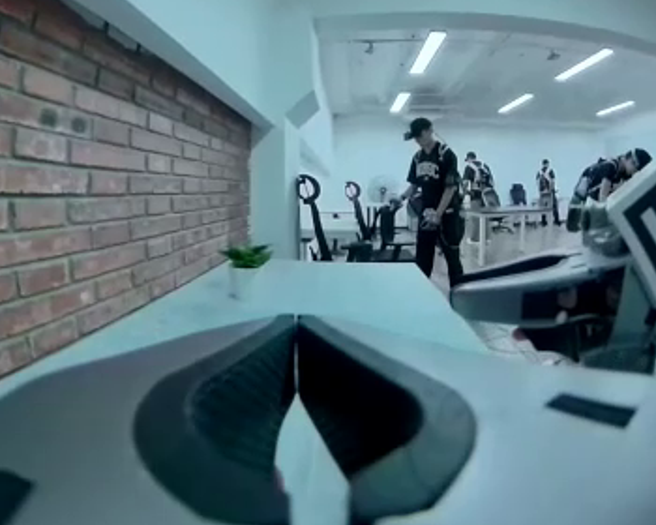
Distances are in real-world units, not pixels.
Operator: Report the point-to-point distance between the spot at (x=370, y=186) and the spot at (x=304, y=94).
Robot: Around 371 cm.
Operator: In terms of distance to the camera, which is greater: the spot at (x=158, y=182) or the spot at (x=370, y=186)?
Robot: The spot at (x=370, y=186).
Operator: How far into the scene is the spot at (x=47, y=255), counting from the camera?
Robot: Around 38 cm.
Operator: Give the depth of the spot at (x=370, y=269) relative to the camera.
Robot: Around 112 cm.
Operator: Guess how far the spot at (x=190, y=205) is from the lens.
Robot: Around 85 cm.
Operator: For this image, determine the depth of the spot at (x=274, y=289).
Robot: Around 88 cm.
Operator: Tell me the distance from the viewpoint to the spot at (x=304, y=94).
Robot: Around 127 cm.
